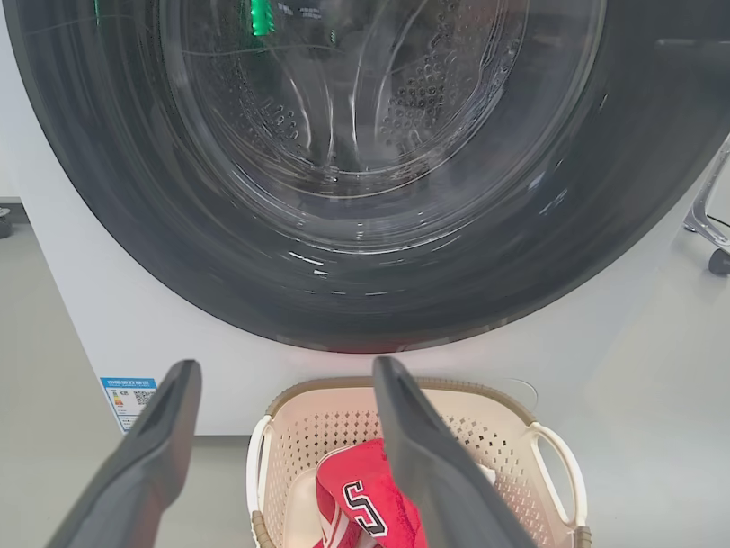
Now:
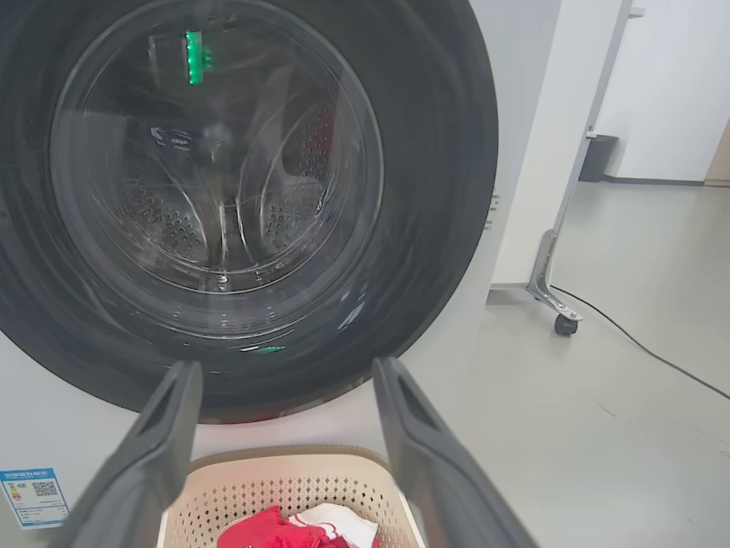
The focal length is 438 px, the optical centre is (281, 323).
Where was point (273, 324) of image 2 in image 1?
[407, 234]
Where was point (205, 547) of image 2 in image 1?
[302, 471]
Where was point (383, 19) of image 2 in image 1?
out of view
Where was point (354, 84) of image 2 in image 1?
out of view
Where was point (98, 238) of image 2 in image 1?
[208, 121]
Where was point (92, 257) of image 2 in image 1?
[201, 145]
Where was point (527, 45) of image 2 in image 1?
out of view
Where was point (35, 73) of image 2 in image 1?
out of view
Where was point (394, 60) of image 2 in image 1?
out of view
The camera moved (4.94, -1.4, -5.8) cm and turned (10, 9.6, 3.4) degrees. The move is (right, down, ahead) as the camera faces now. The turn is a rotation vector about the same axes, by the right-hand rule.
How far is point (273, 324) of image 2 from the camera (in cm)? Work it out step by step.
Same point in image 1: (407, 234)
Lens distortion: small
Corrected for the turn = (407, 234) rotated by (-10, -9.6, -3.4) degrees = (326, 309)
Parallax in x = 326 - 273 = 53 px
Pixels from centre = 326 - 281 = 45 px
Depth = (focal length · move right - pixels from centre · move ahead) / parallax = (438 · 4.94 - 45 · (-5.8)) / 53 = (2163.72 - (-261)) / 53 = 2424.72 / 53 = 45.7 cm
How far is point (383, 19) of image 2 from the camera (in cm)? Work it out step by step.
Same point in image 1: out of view, so can't triangulate
Depth by eye ≈ 33.1 cm
